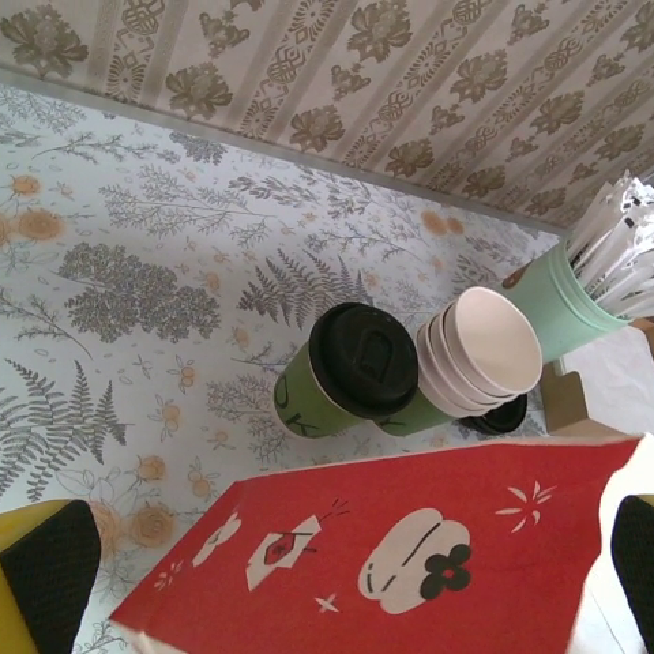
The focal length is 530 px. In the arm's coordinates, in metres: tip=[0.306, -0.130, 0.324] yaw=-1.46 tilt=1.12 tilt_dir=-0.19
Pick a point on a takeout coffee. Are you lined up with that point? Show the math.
Takeout coffee: at (346, 372)
Spot straight below the gripper: (86, 633)
Offset right in the image ≈ 0.109 m
Offset up in the image ≈ 0.149 m
Image right, in the arm's axes = (cos(yaw), sin(yaw)) = (cos(-1.46), sin(-1.46)) = (0.111, -0.994)
Image up, in the arm's axes = (-sin(yaw), cos(yaw)) = (0.994, 0.111)
Move = offset right × image right + offset up × image up = 0.109 × (0.111, -0.994) + 0.149 × (0.994, 0.111) = (0.160, -0.092) m
New position = tip + move = (0.306, -0.130) + (0.160, -0.092) = (0.466, -0.222) m
Distance to move = √(0.160² + (-0.092)²) = 0.185 m
Lined up (within 0.02 m)? 0.185 ≥ 0.02, so no
